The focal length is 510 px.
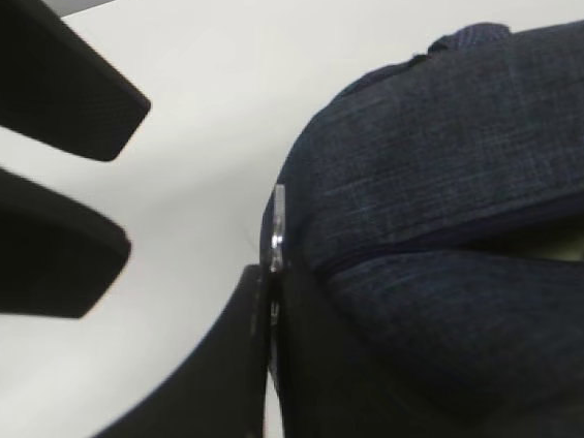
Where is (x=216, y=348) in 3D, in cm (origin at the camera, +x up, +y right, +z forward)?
(-2.1, -1.2, 8.3)

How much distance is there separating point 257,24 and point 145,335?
0.339 m

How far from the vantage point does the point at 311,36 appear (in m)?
0.489

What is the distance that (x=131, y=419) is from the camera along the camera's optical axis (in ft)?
0.212

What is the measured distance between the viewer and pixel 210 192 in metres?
0.361

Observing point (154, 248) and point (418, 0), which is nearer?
point (154, 248)

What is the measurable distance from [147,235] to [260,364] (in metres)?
0.274

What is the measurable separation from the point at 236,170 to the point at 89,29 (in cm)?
25.8

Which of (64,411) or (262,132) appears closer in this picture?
(64,411)

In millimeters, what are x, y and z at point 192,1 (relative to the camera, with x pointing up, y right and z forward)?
(234, -107, 532)

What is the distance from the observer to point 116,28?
0.501m

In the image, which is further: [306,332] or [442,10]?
[442,10]

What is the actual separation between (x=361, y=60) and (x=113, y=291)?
0.982 ft

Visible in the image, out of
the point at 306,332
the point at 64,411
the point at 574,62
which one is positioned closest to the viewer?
the point at 306,332

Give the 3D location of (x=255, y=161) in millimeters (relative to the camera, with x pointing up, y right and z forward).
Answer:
(43, -27, 381)

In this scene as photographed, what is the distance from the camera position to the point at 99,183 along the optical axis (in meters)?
0.367

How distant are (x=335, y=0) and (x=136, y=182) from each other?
0.305 meters

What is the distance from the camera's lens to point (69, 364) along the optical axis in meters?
0.288

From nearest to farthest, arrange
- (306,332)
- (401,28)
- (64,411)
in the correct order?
1. (306,332)
2. (64,411)
3. (401,28)

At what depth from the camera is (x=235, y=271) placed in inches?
12.64

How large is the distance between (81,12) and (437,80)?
49.0 centimetres

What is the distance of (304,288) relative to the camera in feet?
0.339

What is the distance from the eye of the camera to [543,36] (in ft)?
0.474
